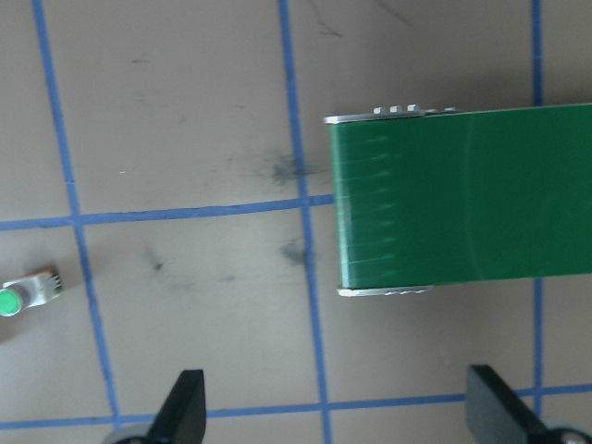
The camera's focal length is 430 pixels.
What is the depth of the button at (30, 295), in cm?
44.3
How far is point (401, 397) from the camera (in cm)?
48.3
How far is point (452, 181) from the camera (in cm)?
37.0
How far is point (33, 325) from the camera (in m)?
0.48
